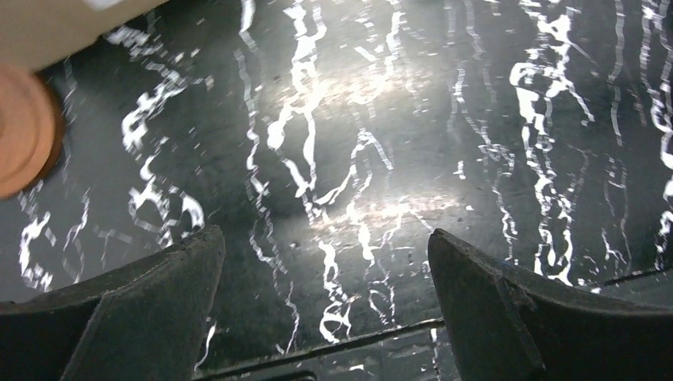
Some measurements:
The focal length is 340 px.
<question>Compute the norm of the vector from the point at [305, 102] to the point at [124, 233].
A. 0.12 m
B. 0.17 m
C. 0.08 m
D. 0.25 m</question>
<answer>B. 0.17 m</answer>
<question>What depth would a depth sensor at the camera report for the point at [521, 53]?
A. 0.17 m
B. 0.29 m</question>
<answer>B. 0.29 m</answer>
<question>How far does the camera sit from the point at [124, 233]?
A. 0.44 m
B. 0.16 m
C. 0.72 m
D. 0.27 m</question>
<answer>D. 0.27 m</answer>
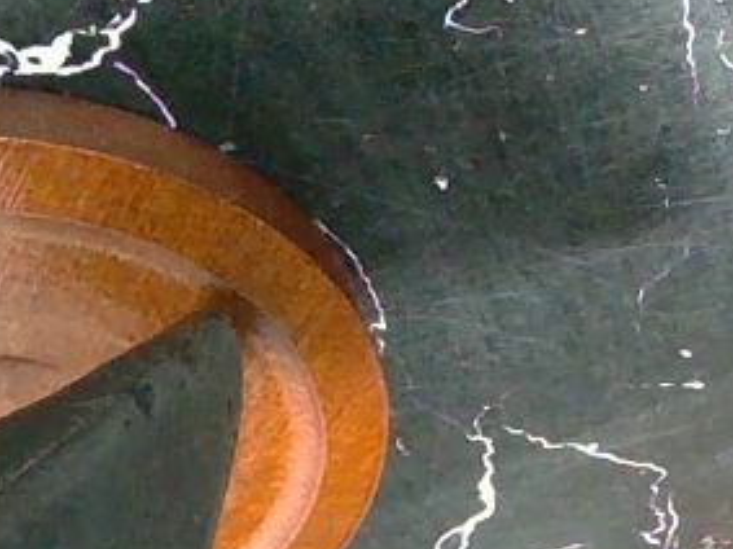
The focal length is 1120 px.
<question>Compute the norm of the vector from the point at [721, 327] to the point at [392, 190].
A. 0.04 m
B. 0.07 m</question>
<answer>B. 0.07 m</answer>
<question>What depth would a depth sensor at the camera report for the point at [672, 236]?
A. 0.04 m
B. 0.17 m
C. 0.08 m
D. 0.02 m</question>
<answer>B. 0.17 m</answer>
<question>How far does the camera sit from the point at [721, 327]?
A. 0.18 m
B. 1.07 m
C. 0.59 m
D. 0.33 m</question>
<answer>A. 0.18 m</answer>
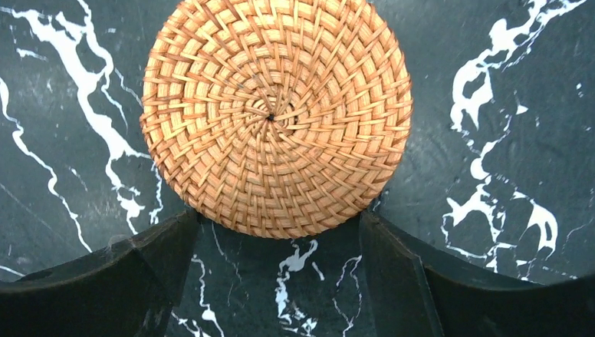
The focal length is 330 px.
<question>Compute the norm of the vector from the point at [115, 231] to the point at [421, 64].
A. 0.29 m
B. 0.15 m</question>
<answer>B. 0.15 m</answer>
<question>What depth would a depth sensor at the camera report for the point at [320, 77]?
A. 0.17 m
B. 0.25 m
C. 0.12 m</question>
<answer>C. 0.12 m</answer>
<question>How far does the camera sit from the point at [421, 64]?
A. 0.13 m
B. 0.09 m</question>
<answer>A. 0.13 m</answer>
